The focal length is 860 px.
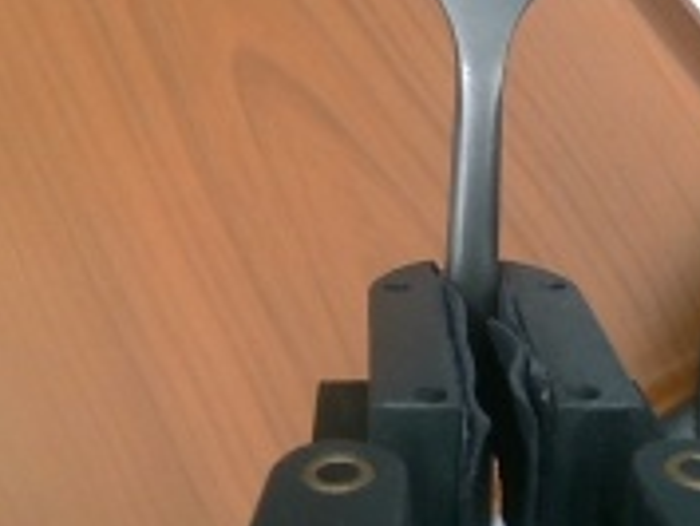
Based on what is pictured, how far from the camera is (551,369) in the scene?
3.24 inches

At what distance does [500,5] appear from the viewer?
9.7cm

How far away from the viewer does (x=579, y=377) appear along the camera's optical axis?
0.081 metres

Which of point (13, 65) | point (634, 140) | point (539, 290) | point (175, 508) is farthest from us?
point (13, 65)

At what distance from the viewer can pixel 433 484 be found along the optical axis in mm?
75

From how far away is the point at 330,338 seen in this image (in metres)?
0.229

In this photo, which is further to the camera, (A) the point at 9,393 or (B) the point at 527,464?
(A) the point at 9,393

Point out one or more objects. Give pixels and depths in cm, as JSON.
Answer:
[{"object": "orange wooden tray", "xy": [45, 203], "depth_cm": 24.8}]

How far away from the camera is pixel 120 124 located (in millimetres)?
255

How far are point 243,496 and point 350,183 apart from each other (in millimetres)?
90

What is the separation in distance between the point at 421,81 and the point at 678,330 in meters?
0.102

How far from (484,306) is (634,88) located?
16.8 centimetres

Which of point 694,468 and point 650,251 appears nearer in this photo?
point 694,468

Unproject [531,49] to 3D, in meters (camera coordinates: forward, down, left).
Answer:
(0.254, -0.063, -0.054)

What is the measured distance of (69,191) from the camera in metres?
0.248

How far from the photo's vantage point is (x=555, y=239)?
0.767ft

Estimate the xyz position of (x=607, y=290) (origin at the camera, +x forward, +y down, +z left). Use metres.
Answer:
(0.228, 0.007, -0.069)

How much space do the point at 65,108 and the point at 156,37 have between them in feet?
0.113
